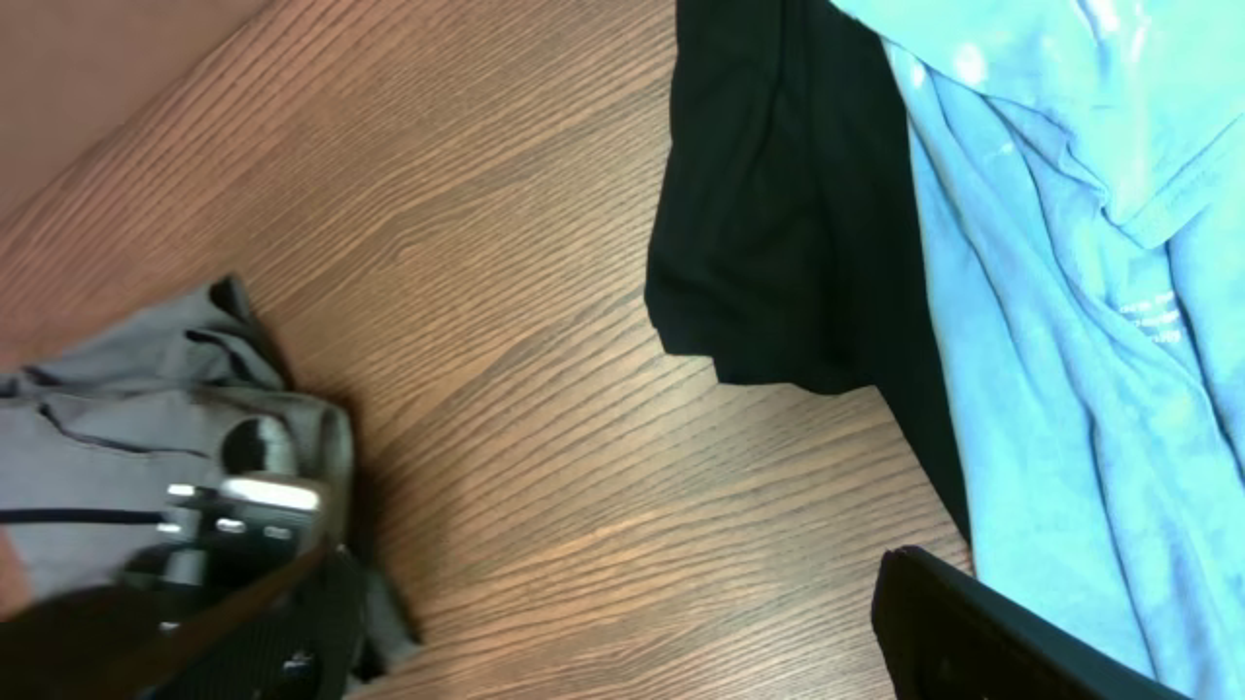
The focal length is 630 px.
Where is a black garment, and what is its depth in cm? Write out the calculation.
Location: (784, 292)
Edge pixels: (646, 296), (920, 253)
Size in pixels = √((920 − 646)² + (296 − 253)²) = 277 px
Actual size ≈ 13.4 cm
Depth = focal length × actual size / size in pixels = 630 × 13.4 / 277 = 30.5 cm
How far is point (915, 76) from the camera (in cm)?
27.6
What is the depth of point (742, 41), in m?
0.298
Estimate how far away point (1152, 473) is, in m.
0.275
